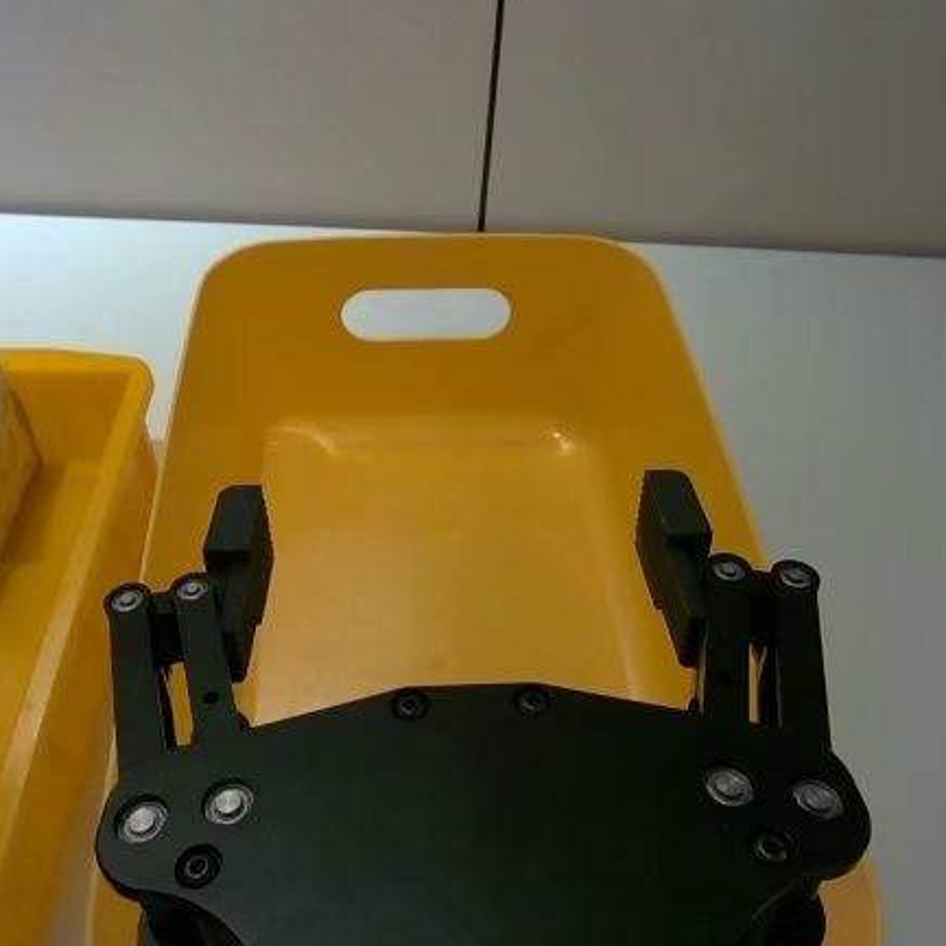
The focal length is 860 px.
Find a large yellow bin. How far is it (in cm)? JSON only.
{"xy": [453, 481], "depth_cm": 44.5}
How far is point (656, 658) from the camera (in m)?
0.37
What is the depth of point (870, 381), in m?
0.51
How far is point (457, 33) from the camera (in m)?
0.49
